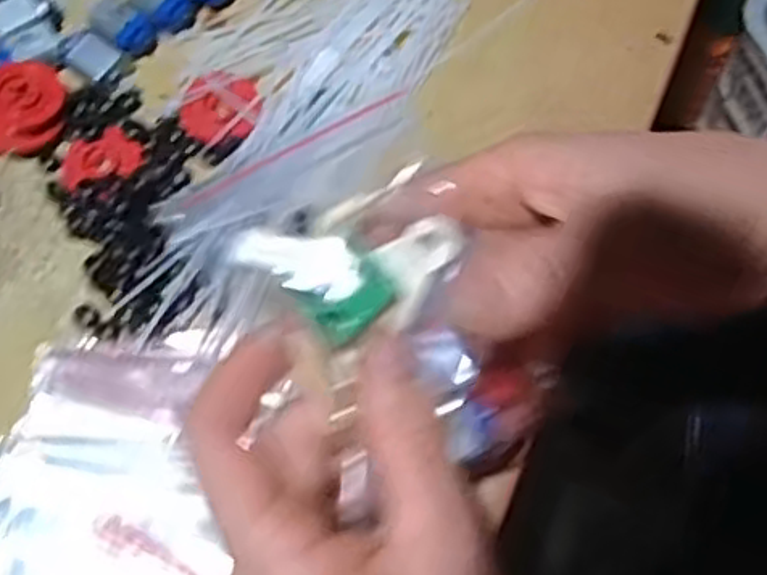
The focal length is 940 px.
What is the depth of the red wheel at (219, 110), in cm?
39.1
